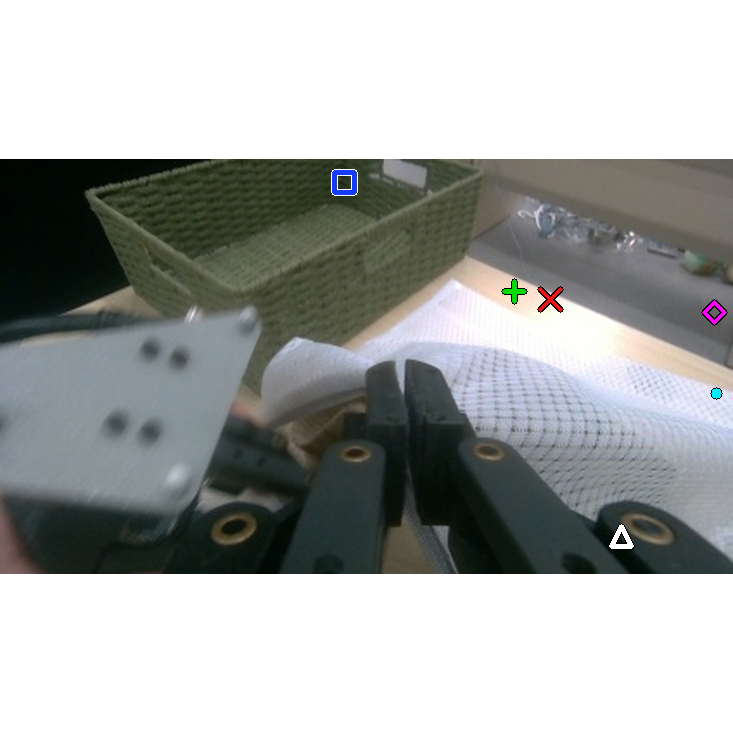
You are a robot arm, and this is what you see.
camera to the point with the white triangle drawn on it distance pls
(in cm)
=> 5.3
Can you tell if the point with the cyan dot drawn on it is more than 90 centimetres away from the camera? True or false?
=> False
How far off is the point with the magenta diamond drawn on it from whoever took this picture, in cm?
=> 155.4
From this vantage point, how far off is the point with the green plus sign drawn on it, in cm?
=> 48.5
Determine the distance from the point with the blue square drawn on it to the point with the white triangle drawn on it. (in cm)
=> 65.3
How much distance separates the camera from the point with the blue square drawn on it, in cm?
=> 61.4
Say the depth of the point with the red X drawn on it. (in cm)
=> 47.5
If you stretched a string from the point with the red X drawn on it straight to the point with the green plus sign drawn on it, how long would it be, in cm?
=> 4.5
